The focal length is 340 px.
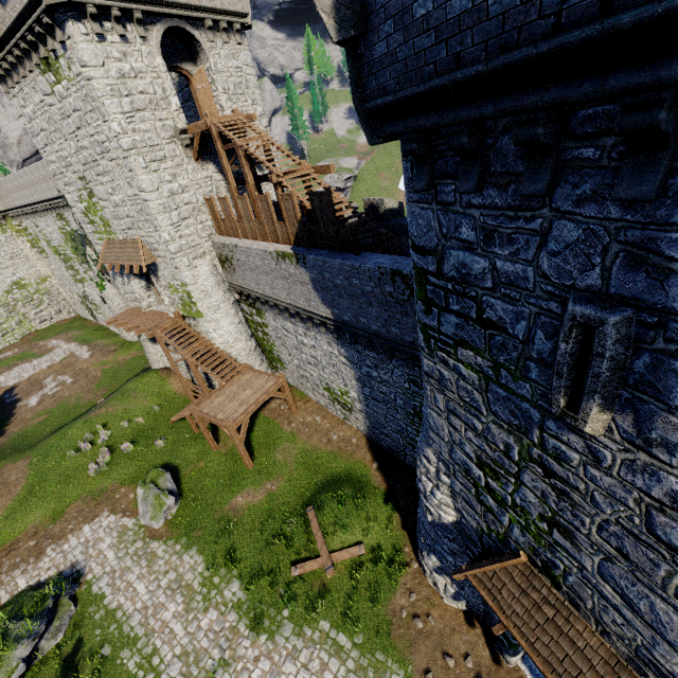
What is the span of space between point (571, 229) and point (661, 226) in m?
0.81

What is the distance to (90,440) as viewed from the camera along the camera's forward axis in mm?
21656

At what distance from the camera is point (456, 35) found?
3594mm

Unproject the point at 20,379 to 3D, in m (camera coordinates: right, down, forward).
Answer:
(-29.61, 3.79, 31.53)

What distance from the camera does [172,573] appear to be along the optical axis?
14.3 metres

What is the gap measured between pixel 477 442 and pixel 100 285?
36.2 m

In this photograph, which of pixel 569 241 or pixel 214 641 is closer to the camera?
pixel 569 241

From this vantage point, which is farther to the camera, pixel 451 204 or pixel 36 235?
pixel 36 235

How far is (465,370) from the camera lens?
6.59 meters

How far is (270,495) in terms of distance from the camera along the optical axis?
1612 cm

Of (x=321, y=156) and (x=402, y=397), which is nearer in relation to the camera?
(x=402, y=397)

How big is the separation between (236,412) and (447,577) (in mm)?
11363

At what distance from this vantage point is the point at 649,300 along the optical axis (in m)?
3.39

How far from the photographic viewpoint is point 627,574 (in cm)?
501

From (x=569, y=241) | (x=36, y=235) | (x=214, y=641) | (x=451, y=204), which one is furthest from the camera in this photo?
(x=36, y=235)

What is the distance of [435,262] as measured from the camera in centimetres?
611

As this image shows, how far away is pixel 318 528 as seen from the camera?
14.1 meters

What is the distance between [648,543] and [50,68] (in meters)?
25.5

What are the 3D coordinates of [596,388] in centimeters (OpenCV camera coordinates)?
(311, 59, 408)

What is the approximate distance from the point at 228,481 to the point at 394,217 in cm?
1519

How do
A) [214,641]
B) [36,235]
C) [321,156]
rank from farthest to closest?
[321,156] → [36,235] → [214,641]

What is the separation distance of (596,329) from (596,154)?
5.95ft

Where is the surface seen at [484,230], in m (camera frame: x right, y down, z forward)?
(2.09, -1.56, 4.87)
